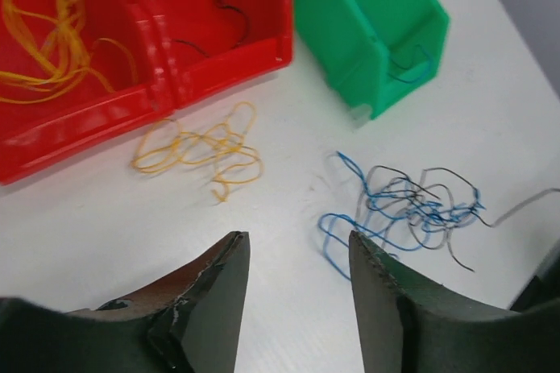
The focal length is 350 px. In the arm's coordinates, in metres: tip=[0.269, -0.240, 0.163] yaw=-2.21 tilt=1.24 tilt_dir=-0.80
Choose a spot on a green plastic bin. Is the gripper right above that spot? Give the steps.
Green plastic bin: pixel (374, 39)
Going straight down, the gripper lands at: (221, 274)
Gap right in the picture ≈ 0.098 m
Gap up in the picture ≈ 0.197 m
Picture right, in the arm's axes = (cos(yaw), sin(yaw)) = (cos(-2.21), sin(-2.21)) = (-0.597, -0.803)
Picture up, in the arm's axes = (-sin(yaw), cos(yaw)) = (0.803, -0.597)
Move = gap right * picture right + gap up * picture up = 0.098 * (-0.597, -0.803) + 0.197 * (0.803, -0.597) = (0.100, -0.196) m
New position = tip + move = (0.269, -0.240) + (0.100, -0.196) = (0.369, -0.436) m
Distance to move = sqrt(0.100^2 + (-0.196)^2) = 0.220 m
Lined up (within 0.02 m)? 0.220 >= 0.02, so no
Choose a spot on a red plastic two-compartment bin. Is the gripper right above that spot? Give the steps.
Red plastic two-compartment bin: pixel (20, 137)
Going straight down, the gripper lands at: (221, 274)
Gap right in the picture ≈ -0.133 m
Gap up in the picture ≈ 0.067 m
Picture right, in the arm's axes = (cos(yaw), sin(yaw)) = (cos(-2.21), sin(-2.21)) = (-0.597, -0.803)
Picture up, in the arm's axes = (-sin(yaw), cos(yaw)) = (0.803, -0.597)
Move = gap right * picture right + gap up * picture up = -0.133 * (-0.597, -0.803) + 0.067 * (0.803, -0.597) = (0.133, 0.067) m
New position = tip + move = (0.269, -0.240) + (0.133, 0.067) = (0.402, -0.173) m
Distance to move = sqrt(0.133^2 + 0.067^2) = 0.149 m
Lined up (within 0.02 m)? 0.149 >= 0.02, so no
